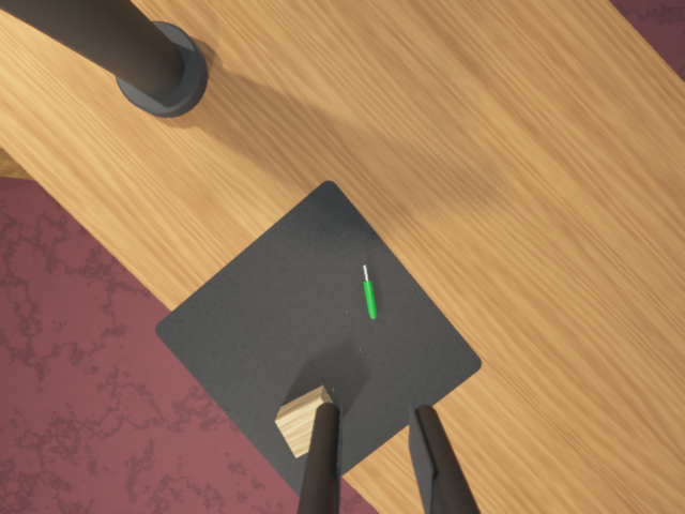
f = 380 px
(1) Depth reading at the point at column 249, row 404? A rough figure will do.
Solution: 0.43 m.
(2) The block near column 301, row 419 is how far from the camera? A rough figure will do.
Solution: 0.40 m.
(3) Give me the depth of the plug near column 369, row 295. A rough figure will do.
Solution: 0.41 m.
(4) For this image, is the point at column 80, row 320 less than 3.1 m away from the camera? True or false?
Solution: True.
